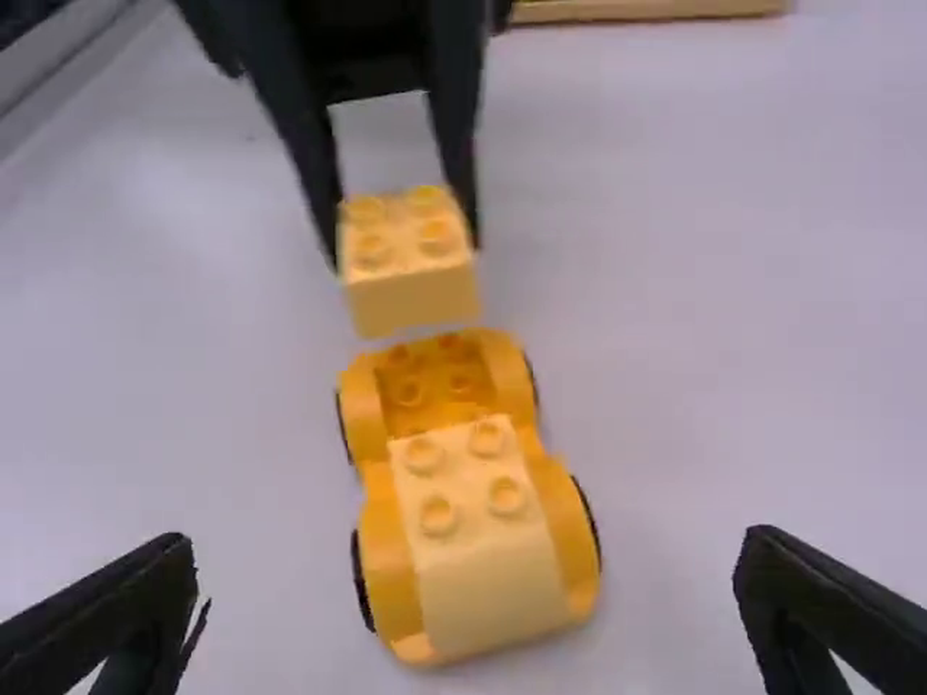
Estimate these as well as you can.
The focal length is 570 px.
Ignoring sideways offset, the held block is ahead of the fingertips along the gripper's axis by 6.1 centimetres.
Horizontally, the held block is offset from the gripper to the left.
